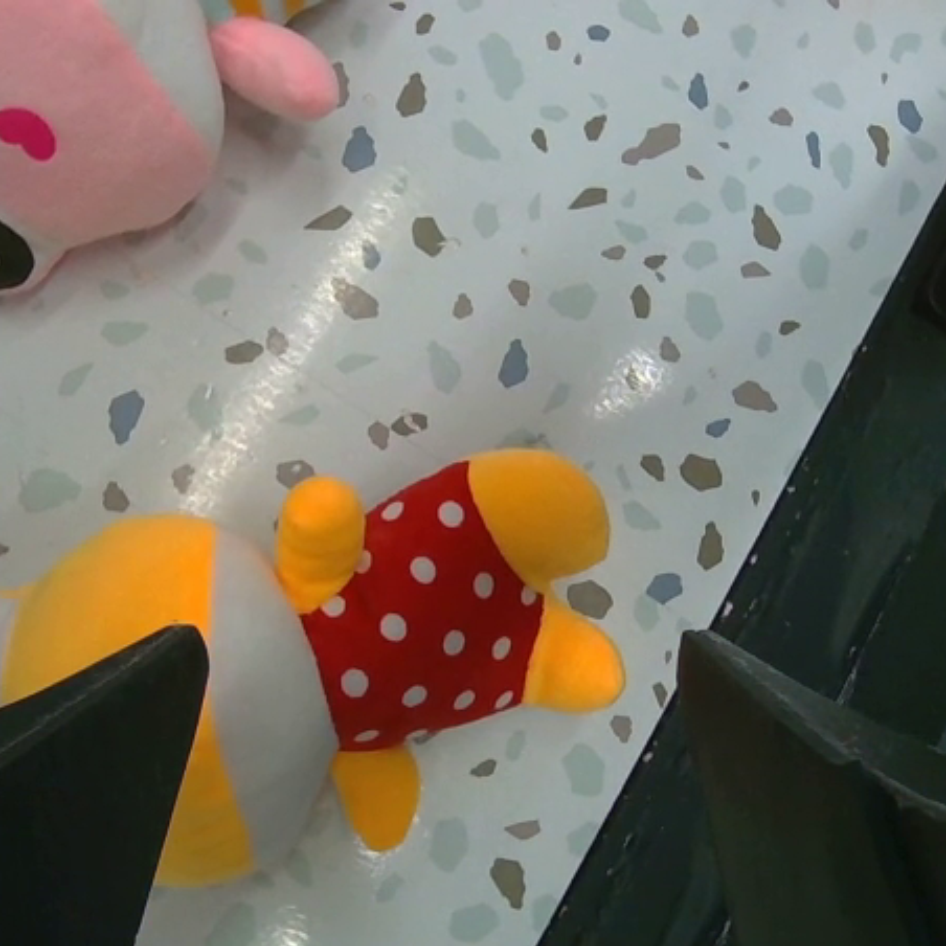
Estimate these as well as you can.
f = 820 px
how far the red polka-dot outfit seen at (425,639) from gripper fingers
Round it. 9 centimeters, roughly.
